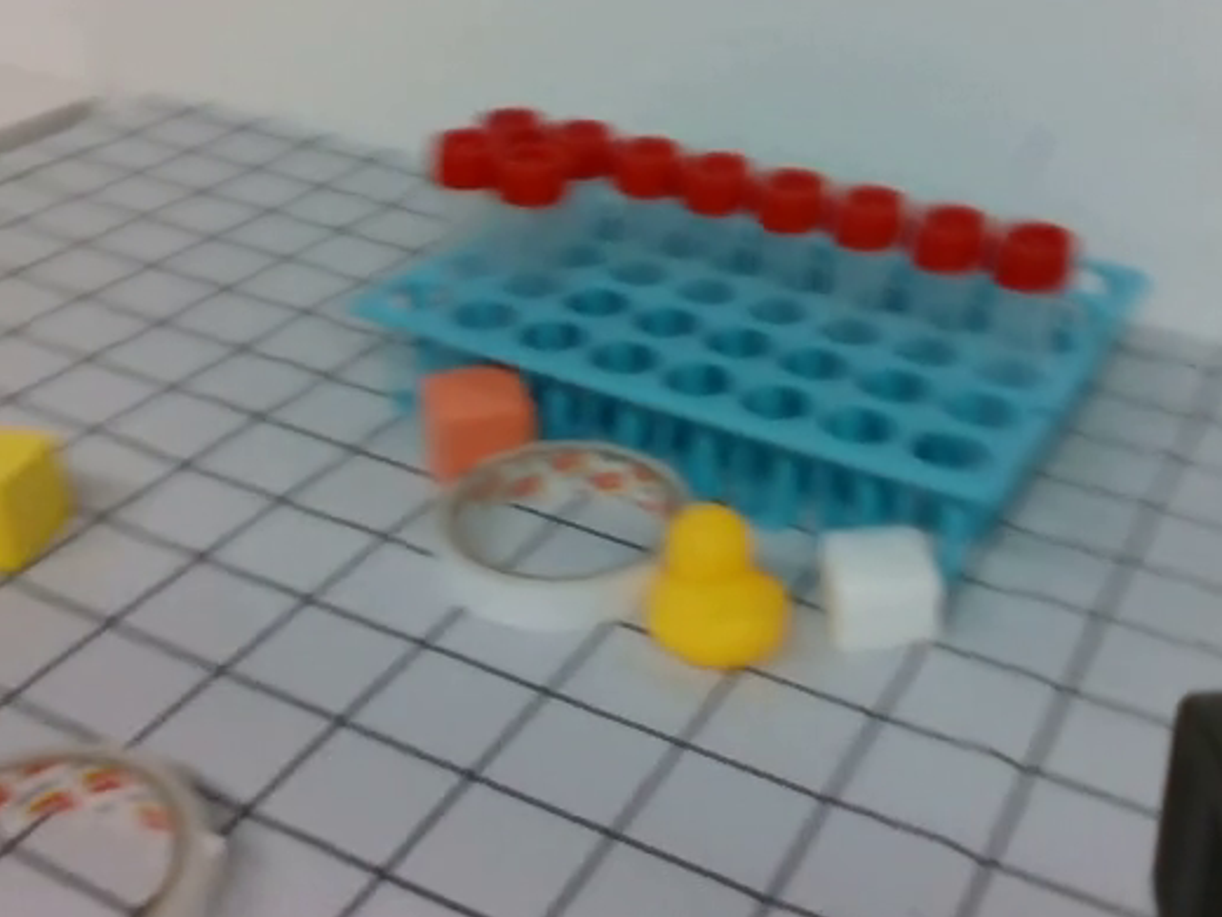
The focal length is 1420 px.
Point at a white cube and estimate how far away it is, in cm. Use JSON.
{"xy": [882, 584], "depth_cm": 43.4}
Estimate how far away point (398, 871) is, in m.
0.367
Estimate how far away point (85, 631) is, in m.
0.438
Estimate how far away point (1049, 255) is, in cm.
45.9
